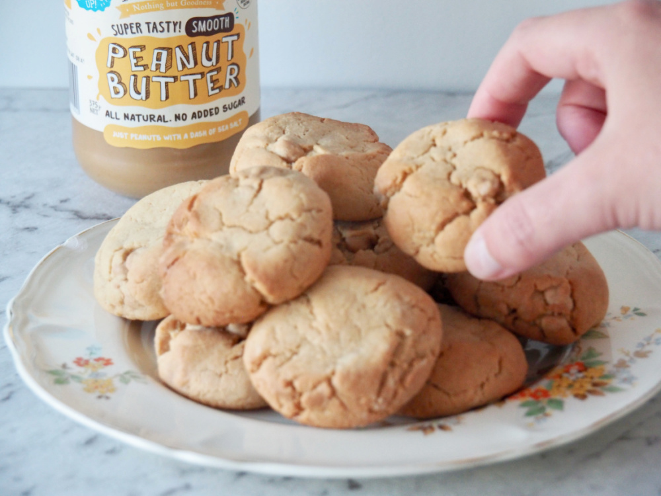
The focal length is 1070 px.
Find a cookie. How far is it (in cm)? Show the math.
Location: (344, 348)
Edge pixels: (251, 380), (439, 315)
Size in pixels = sqrt((439 - 251)^2 + (380 - 315)^2) = 199 px
Real size: about 6.2 cm
Depth = focal length * real size / size in pixels = 1070 * 6.2 / 199 = 33.3 cm
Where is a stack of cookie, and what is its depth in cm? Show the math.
Location: (340, 275)
Edge pixels: (94, 279), (598, 271)
Size in pixels = sqrt((598 - 94)^2 + (279 - 271)^2) = 504 px
Real size: about 16.6 cm
Depth = focal length * real size / size in pixels = 1070 * 16.6 / 504 = 35.2 cm
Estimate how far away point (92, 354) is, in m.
0.38
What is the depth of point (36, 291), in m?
0.41
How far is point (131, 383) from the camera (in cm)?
35.8
